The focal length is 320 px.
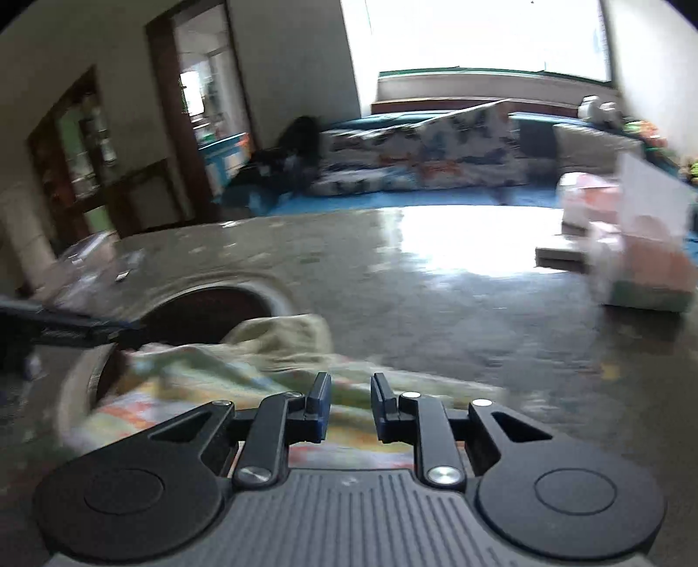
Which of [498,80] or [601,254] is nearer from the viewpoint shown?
[601,254]

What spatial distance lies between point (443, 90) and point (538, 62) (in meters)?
0.921

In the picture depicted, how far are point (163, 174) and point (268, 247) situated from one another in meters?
2.585

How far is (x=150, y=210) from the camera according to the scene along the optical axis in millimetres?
2591

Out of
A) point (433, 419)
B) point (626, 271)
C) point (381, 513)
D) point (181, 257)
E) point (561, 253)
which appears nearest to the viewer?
point (381, 513)

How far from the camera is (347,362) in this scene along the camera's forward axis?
0.244 m

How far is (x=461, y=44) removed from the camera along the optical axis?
1868mm

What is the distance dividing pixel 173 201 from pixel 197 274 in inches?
102.23

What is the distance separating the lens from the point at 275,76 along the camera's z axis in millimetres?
1733

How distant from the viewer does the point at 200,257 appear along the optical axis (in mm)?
489

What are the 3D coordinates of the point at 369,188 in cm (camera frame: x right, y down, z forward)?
(10.6, -59.2, 162.6)

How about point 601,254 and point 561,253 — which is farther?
point 561,253

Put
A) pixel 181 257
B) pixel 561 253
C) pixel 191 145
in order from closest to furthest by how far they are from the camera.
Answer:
pixel 561 253
pixel 181 257
pixel 191 145

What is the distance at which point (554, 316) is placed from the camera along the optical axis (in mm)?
251

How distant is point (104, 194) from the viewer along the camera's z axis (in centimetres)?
202.8

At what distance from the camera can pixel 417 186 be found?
62.79 inches

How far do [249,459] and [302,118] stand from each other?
201.7cm

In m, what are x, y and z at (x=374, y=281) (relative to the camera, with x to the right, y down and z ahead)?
(0.027, -0.021, 0.344)

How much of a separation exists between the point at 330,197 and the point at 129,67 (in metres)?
2.352

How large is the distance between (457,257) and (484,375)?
0.576ft

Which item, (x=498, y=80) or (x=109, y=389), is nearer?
(x=109, y=389)

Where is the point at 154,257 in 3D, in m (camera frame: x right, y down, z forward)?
(-0.376, -0.086, 0.543)

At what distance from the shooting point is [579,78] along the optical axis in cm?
164.1
